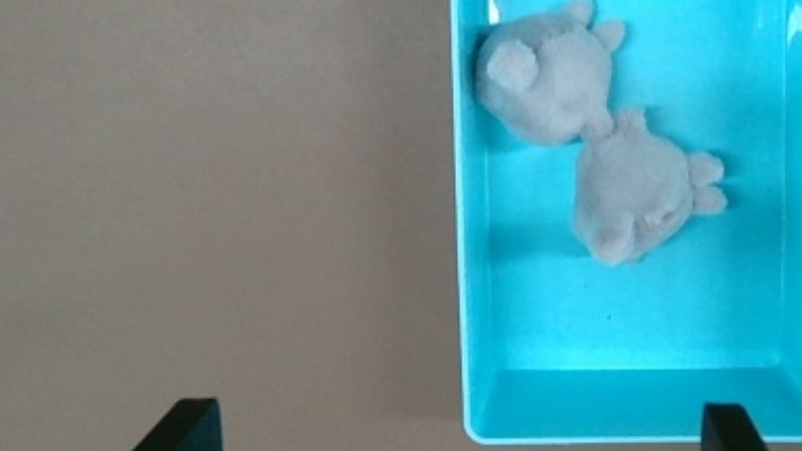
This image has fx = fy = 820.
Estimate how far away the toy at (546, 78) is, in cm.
55.9
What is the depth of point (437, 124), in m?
0.608
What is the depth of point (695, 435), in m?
0.522
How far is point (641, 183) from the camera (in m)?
0.524
